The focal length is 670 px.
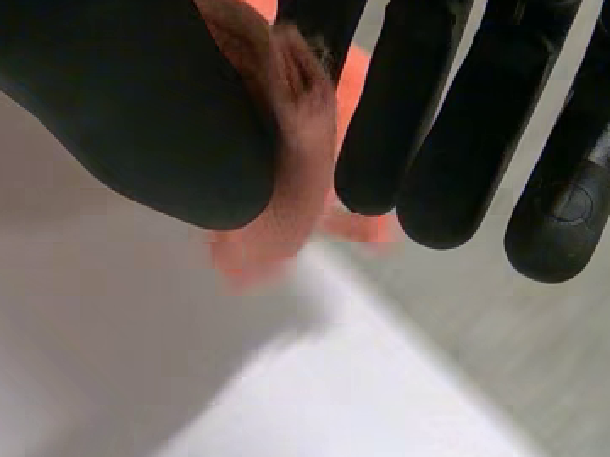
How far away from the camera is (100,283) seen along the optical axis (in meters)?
0.390

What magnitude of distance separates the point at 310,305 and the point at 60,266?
0.230 metres

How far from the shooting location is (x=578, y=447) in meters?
0.639

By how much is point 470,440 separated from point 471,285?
160mm

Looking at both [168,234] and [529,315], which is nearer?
[168,234]

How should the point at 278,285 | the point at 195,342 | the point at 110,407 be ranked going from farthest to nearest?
the point at 278,285
the point at 195,342
the point at 110,407

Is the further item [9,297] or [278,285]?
[278,285]

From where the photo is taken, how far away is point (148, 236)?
457mm

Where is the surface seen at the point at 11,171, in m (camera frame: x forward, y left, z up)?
(0.414, 0.177, 0.034)

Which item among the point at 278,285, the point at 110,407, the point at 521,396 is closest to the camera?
the point at 110,407

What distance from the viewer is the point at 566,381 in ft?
2.086

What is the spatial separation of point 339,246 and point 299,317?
185 millimetres

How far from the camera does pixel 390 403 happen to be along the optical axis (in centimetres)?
51.7

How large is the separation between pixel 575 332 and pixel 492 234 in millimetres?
125

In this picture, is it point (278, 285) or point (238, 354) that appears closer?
point (238, 354)

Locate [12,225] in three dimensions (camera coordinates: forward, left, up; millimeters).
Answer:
(379, 161, 1)

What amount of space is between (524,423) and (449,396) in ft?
0.347

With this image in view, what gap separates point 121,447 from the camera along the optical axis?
310 mm

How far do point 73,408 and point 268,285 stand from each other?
23.6 cm

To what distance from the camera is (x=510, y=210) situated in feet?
2.079

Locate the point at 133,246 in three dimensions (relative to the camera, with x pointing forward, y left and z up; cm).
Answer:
(43.6, 11.0, -1.2)

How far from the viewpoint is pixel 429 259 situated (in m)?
0.669

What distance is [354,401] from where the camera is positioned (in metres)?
0.479
